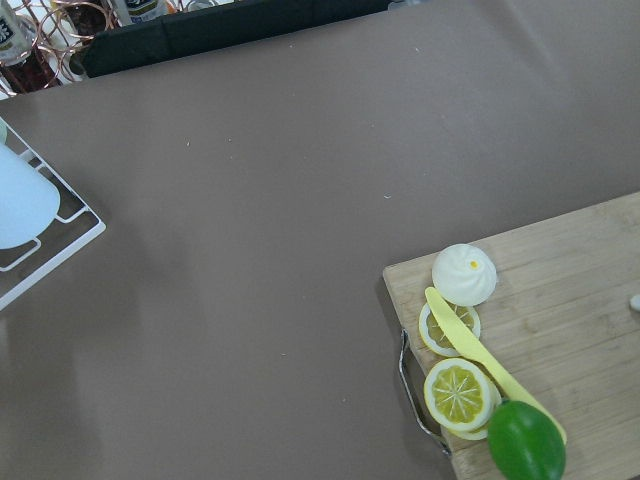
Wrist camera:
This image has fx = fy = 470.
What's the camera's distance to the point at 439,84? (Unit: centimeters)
57.2cm
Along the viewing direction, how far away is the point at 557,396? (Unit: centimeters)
41.7cm
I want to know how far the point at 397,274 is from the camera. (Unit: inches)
18.0in
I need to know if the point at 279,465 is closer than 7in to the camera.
no
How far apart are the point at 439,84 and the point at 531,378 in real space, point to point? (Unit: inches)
14.0in
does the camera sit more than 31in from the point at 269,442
no
